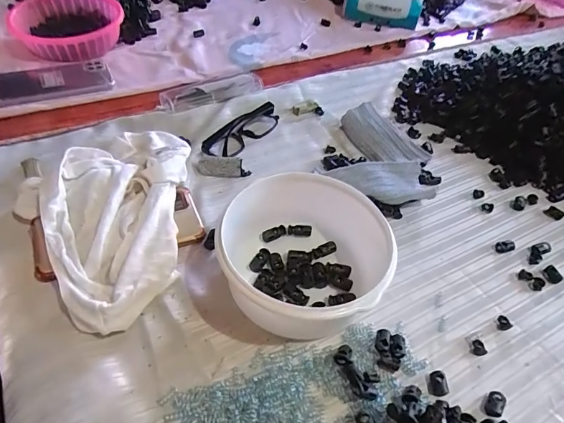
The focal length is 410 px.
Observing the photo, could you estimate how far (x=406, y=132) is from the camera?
0.628m

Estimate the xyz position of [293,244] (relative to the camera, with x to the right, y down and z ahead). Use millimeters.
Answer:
(12, 36, 456)

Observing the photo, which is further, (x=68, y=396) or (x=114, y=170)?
(x=114, y=170)

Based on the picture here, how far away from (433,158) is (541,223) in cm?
15.8

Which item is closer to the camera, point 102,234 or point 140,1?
point 102,234

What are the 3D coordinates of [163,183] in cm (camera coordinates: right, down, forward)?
(-13.1, -3.1, 45.0)

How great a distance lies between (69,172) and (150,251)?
0.519ft

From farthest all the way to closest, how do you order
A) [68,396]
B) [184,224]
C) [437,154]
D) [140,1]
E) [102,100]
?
[140,1]
[102,100]
[437,154]
[184,224]
[68,396]

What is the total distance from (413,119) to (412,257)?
0.280 meters

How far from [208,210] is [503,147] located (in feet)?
1.412

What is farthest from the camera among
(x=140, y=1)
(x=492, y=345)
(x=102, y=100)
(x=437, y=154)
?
(x=140, y=1)

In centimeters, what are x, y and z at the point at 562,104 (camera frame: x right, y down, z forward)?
(39.5, -15.1, 57.5)

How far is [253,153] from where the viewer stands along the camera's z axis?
576 millimetres

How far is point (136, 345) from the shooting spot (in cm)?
37.3

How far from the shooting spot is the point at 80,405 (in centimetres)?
32.8

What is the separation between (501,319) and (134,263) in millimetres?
366

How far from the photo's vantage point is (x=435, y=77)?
71.4cm

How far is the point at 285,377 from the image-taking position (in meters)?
0.355

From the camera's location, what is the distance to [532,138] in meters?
0.575

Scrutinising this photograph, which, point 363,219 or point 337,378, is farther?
point 363,219

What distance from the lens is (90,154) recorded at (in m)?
0.479

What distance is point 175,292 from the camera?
16.05 inches

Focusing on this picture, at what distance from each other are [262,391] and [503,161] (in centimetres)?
47.0
